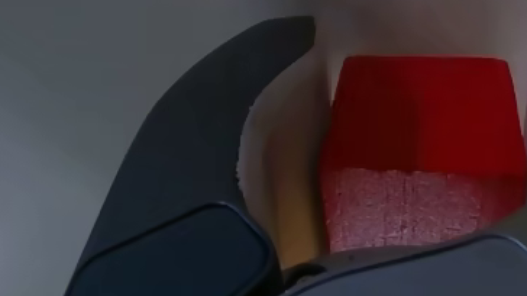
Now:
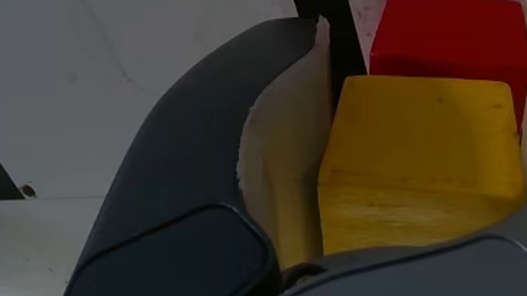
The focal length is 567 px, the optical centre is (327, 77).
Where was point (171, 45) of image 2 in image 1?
out of view
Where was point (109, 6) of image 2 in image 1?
out of view
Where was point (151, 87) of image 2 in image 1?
out of view
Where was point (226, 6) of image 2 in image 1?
out of view
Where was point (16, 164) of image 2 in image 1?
out of view
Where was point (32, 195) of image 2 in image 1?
out of view
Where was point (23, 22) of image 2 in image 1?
out of view
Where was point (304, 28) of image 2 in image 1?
on the gripper
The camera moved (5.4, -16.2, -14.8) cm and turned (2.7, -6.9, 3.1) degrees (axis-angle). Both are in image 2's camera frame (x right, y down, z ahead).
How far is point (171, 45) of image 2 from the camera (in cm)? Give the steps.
In image 1: out of view, so can't triangulate
Depth ≈ 20.9 cm
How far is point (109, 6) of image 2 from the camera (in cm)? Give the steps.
In image 1: out of view, so can't triangulate
Depth ≈ 20.6 cm
